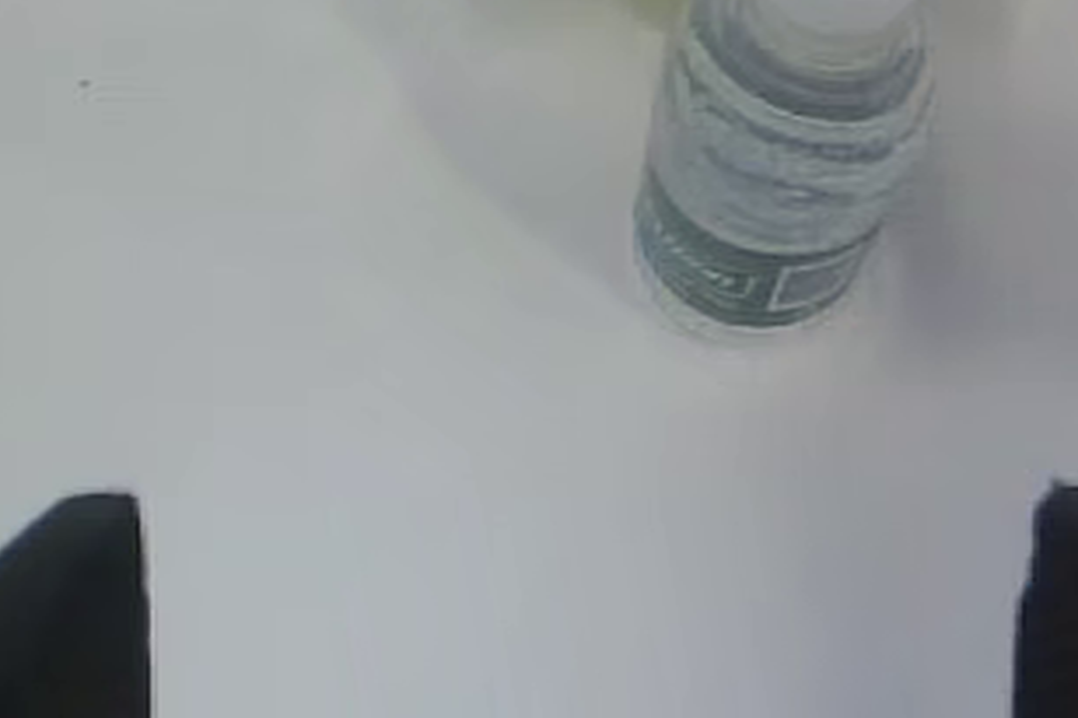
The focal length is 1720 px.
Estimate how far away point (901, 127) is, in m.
0.34
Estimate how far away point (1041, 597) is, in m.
0.11
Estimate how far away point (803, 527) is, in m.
0.43
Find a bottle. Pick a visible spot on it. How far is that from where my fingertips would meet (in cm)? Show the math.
Where the fingertips would meet: pixel (584, 614), depth ≈ 12.0 cm
Bottle: pixel (796, 92), depth ≈ 32.6 cm
Forward = object depth - fingertip depth = 32.6 - 12.0 = 20.6 cm
Right of the fingertips ≈ 4.4 cm
Down from the fingertips ≈ -4.5 cm
Straight-line distance = sqrt(forward^2 + right^2 + down^2) = sqrt(20.6^2 + 4.4^2 + (-4.5)^2) = 21.5 cm
